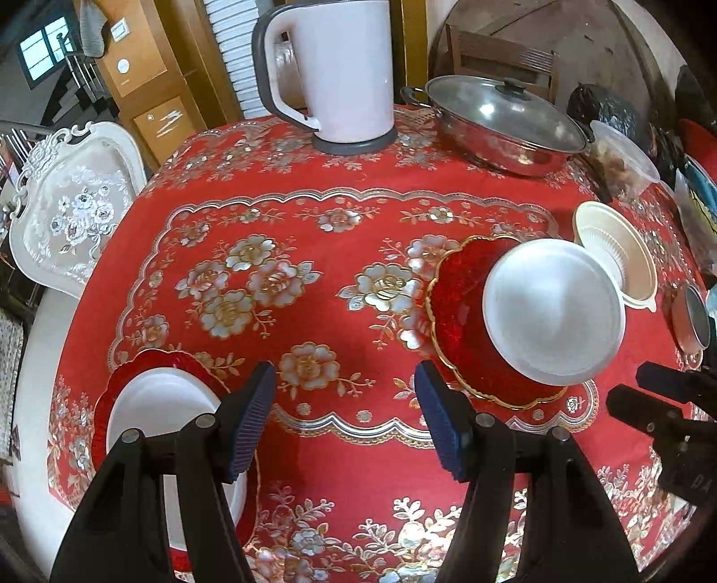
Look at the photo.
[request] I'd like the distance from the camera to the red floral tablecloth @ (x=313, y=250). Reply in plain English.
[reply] It's 0.29 m away.
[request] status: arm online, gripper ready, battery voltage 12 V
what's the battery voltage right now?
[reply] 12 V
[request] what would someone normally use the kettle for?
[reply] it's used for boiling water, for example to make tea.
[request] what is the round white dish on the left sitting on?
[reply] a red plate
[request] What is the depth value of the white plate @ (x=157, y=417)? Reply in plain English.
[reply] About 0.18 m from the camera.
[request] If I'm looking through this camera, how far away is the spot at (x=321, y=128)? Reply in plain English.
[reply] About 0.35 m from the camera.
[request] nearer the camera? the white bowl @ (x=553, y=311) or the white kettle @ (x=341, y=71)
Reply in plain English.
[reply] The white bowl is closest.
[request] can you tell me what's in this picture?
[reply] black robot grippers reach over a table with a red floral cloth, holding dishes, a kettle and a lidded pan.
